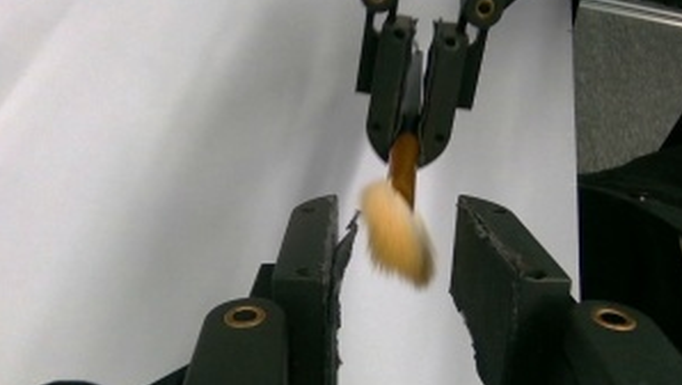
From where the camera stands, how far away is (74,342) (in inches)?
7.80

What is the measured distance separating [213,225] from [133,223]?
3.5 cm

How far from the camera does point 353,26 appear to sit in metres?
0.284

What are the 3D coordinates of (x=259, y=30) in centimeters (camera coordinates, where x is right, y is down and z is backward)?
(-4.5, -8.9, -28.0)

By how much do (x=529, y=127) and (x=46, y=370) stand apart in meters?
0.244

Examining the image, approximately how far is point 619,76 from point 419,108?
1100 millimetres

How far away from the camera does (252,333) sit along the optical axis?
0.067 meters

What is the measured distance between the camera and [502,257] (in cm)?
7.9

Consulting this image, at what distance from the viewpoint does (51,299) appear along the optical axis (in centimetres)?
20.6

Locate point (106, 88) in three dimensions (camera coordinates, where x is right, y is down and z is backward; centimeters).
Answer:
(-12.0, -5.3, -25.8)

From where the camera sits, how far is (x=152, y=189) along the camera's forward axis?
0.232 metres

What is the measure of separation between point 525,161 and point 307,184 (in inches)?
4.27

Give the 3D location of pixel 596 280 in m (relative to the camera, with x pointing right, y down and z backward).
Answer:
(0.167, 0.057, -0.317)

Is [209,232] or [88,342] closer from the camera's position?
[88,342]

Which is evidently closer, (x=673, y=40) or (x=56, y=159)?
(x=56, y=159)

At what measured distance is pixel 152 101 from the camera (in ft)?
0.836

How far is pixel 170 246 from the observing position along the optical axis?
21.9cm

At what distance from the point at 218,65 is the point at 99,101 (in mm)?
62

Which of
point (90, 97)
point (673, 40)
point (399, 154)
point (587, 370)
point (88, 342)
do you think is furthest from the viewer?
point (673, 40)

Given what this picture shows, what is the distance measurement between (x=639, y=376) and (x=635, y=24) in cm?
131.7

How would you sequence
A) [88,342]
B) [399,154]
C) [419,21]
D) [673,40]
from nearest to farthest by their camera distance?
1. [399,154]
2. [88,342]
3. [419,21]
4. [673,40]

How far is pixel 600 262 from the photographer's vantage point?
321 millimetres

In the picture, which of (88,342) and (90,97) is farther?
(90,97)
